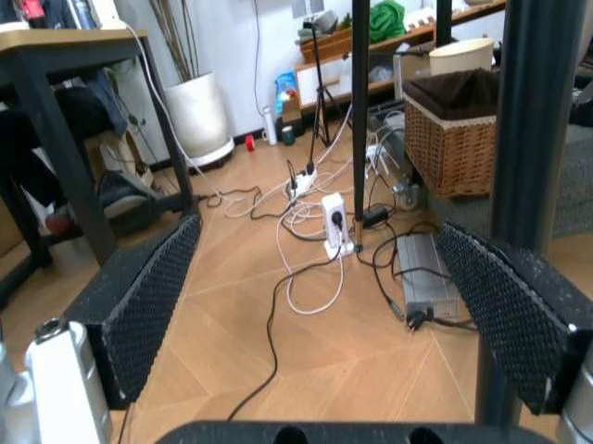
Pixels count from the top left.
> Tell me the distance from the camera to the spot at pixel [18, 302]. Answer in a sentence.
The spot at pixel [18, 302] has a depth from the camera of 1.44 m.
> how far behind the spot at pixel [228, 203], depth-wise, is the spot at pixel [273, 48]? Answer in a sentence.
The range offset of the spot at pixel [273, 48] beyond the spot at pixel [228, 203] is 0.65 m.
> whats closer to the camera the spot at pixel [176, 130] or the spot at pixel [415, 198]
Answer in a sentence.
Depth-wise, of the spot at pixel [176, 130] and the spot at pixel [415, 198], the nearer is the spot at pixel [415, 198].
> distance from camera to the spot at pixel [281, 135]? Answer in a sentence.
Along the camera's viewing axis, the spot at pixel [281, 135] is 2.33 m out.
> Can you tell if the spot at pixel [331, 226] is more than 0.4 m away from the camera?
yes
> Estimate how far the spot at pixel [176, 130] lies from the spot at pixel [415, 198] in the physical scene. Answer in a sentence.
The segment joining the spot at pixel [415, 198] and the spot at pixel [176, 130] has a length of 1.71 m.
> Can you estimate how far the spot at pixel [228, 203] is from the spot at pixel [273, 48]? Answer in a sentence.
The distance of the spot at pixel [273, 48] from the spot at pixel [228, 203] is about 1.16 m.
